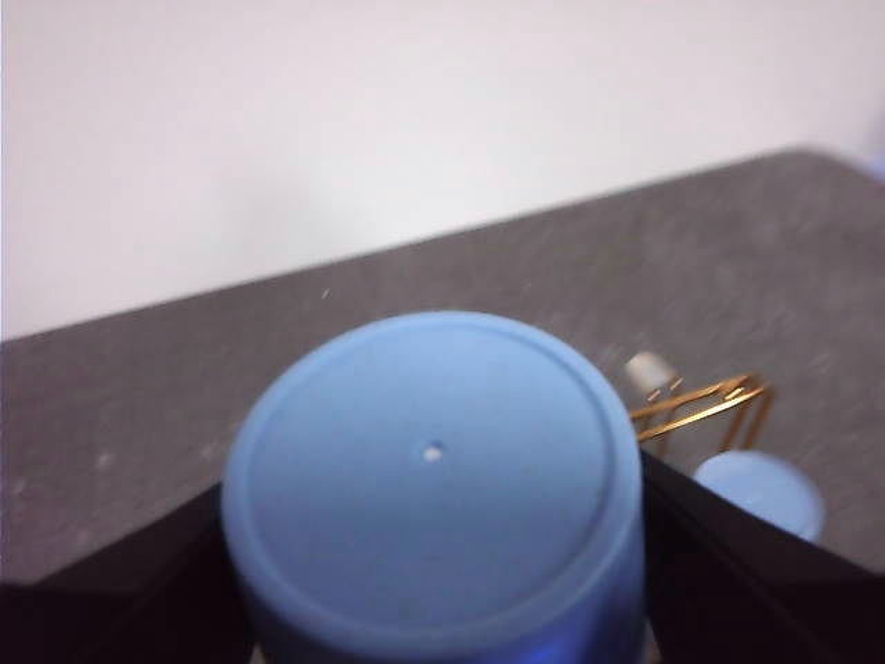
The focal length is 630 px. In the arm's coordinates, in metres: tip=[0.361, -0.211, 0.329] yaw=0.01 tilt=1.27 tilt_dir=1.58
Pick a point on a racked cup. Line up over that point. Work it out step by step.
Racked cup: pixel (761, 493)
Where the gripper would land: (452, 459)
Gap right in the picture ≈ 0.152 m
Gap up in the picture ≈ 0.111 m (measured parallel to the ground, though from here the point appears below the landing spot)
Picture right, in the arm's axes = (cos(yaw), sin(yaw)) = (cos(0.01), sin(0.01)) = (1.000, 0.010)
Picture up, in the arm's axes = (-sin(yaw), cos(yaw)) = (-0.010, 1.000)
Move = gap right × picture right + gap up × picture up = 0.152 × (1.000, 0.010) + 0.111 × (-0.010, 1.000) = (0.151, 0.113) m
Target = tip + move = (0.361, -0.211) + (0.151, 0.113) = (0.512, -0.098) m
Distance to move = √(0.151² + 0.113²) = 0.189 m
Lined up to begin with (within 0.02 m)? 0.189 ≥ 0.02, so no
